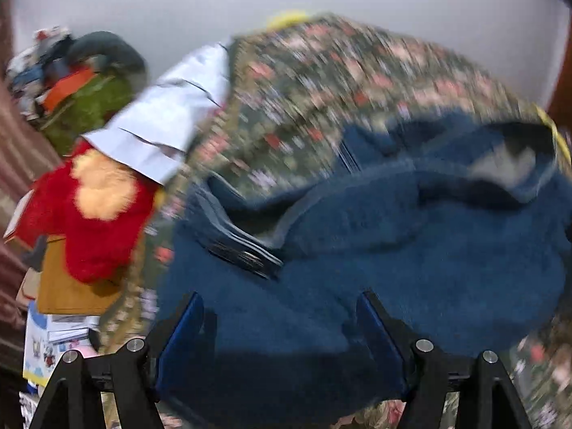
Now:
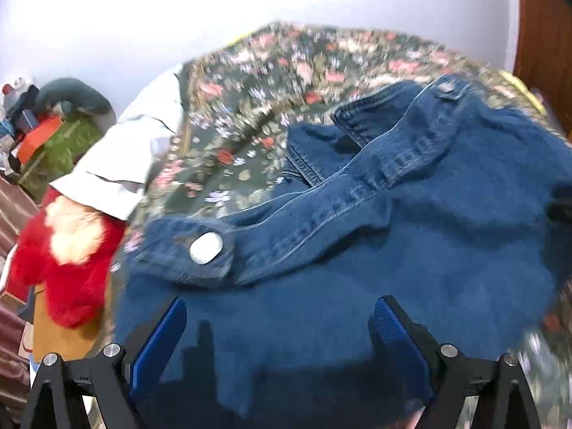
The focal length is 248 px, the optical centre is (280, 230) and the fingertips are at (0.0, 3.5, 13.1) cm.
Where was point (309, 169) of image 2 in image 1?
[357, 169]
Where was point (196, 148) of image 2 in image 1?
[245, 127]
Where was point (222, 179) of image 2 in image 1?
[268, 162]
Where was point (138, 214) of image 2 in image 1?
[179, 182]
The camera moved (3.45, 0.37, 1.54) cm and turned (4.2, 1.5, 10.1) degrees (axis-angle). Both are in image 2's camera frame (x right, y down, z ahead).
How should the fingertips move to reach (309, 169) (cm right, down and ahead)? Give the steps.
In image 1: (357, 169)
Lens distortion: too large to triangulate
Depth by eye ≈ 24.2 cm
Right of the camera ≈ 2.8 cm
Down from the camera ≈ -6.1 cm
From the fingertips = (right, down, depth) - fingertips = (2.8, -6.1, 24.2) - (0.0, 3.5, 13.1) = (2.8, -9.6, 11.1) cm
Would closing now pinch that exact spot? no
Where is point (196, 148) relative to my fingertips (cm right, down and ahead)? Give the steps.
In image 1: (245, 127)
Lens distortion: too large to triangulate
Depth by eye ≈ 31.9 cm
Right of the camera ≈ -11.8 cm
Down from the camera ≈ -11.4 cm
From the fingertips = (right, down, depth) - fingertips = (-11.8, -11.4, 31.9) - (0.0, 3.5, 13.1) = (-11.8, -14.9, 18.8) cm
Would closing now pinch that exact spot? no
